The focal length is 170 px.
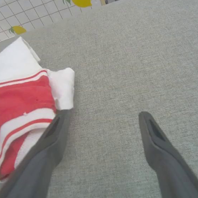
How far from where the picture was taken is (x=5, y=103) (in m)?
0.161

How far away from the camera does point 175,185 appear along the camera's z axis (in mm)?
66

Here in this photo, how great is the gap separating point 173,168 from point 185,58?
0.527ft

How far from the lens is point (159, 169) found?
80 millimetres

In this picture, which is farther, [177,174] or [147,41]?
[147,41]

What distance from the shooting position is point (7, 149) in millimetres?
142

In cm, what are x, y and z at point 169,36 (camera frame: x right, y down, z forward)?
(9.2, -8.0, 22.4)

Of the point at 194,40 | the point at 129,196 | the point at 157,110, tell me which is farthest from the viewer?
the point at 194,40

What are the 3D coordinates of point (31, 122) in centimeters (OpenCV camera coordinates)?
(-5.3, 1.9, 14.0)

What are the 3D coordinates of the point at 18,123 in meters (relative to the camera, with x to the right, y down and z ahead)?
(-0.064, 0.020, 0.142)

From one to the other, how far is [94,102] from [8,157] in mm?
97

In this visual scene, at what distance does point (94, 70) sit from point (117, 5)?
0.566 ft

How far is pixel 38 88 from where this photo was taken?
167mm

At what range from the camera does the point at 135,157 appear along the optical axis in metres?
0.151

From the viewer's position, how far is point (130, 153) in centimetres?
15.3

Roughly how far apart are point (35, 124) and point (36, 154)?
0.066 metres

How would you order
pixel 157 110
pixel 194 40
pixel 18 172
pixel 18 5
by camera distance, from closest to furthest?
pixel 18 172 → pixel 157 110 → pixel 194 40 → pixel 18 5

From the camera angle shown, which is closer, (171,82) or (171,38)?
(171,82)

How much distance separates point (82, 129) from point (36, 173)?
0.110 m

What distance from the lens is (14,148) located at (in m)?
0.144

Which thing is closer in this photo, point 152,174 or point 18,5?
point 152,174

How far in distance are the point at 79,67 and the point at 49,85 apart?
69mm

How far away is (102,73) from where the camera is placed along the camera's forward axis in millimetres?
216
